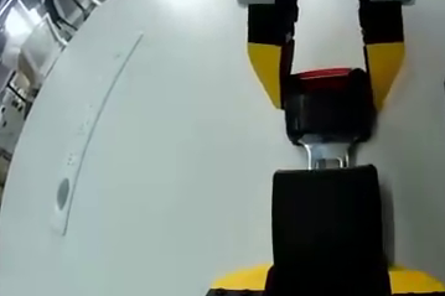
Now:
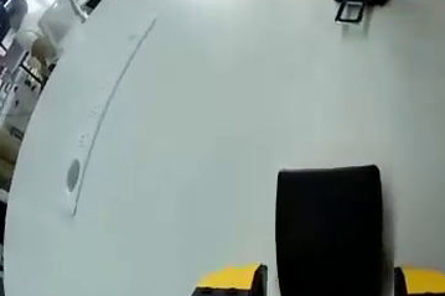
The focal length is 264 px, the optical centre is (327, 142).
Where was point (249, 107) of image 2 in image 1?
[238, 118]
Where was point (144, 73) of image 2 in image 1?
[131, 90]
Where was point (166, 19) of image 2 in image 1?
[151, 36]
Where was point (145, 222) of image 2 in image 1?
[138, 238]
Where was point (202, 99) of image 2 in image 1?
[191, 113]
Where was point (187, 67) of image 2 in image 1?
[174, 82]
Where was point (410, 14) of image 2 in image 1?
hidden
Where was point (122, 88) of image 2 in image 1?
[109, 106]
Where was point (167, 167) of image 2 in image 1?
[159, 182]
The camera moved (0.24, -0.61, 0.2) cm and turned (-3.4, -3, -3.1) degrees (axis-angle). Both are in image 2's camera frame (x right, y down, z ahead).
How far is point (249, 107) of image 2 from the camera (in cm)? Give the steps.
Same point in image 1: (238, 118)
Lens distortion: small
With the camera's turn undone = (238, 118) rotated by (3.4, 3, 3.1) degrees = (254, 98)
Disparity in y = 98 - 107 = -9 px, too small to triangulate
Estimated depth ≈ 18.6 cm
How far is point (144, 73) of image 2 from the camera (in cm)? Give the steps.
Same point in image 1: (131, 90)
Lens distortion: too large to triangulate
Estimated depth ≈ 23.8 cm
